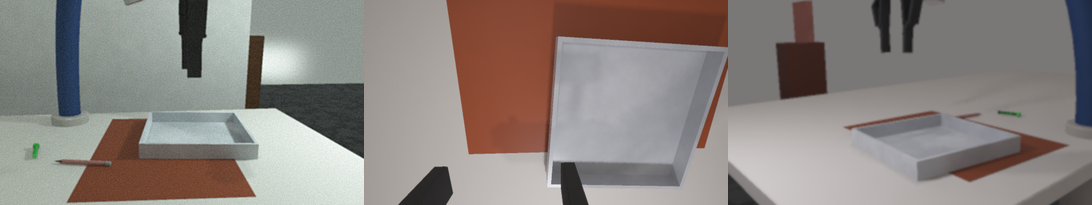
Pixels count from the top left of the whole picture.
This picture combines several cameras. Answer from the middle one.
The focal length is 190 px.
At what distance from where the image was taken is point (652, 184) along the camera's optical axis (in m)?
0.298

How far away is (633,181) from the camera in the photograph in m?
0.303

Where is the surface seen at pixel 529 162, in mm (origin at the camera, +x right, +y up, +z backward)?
(-27, -97, -306)

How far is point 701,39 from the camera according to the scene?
0.258 m

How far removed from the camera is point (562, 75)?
0.262m

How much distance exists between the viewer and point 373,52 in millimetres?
245

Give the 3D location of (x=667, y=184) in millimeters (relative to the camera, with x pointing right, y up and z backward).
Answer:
(192, -130, -300)

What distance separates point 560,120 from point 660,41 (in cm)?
17.6

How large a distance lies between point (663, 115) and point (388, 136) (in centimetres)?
41.5

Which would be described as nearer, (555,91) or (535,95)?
(555,91)

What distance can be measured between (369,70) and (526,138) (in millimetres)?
230

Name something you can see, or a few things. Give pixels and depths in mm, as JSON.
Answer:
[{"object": "tray", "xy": [629, 110], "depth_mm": 282}]

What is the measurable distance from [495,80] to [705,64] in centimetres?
29.1

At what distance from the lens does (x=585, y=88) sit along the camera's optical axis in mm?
269

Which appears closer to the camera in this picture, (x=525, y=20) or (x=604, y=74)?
(x=525, y=20)

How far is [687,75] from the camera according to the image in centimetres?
27.0

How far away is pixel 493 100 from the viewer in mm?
271
